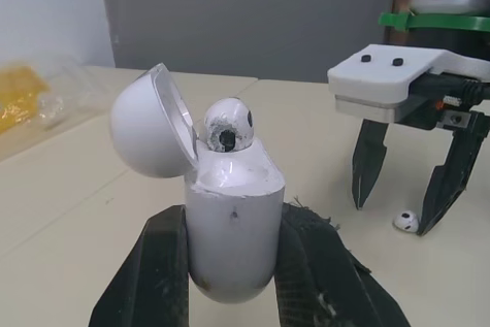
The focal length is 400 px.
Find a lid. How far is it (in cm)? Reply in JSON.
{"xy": [153, 135], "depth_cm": 7.6}
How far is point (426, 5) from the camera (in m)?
0.234
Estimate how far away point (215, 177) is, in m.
0.077
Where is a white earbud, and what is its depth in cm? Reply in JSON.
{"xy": [229, 120], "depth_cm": 7.8}
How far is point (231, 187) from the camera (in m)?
0.075
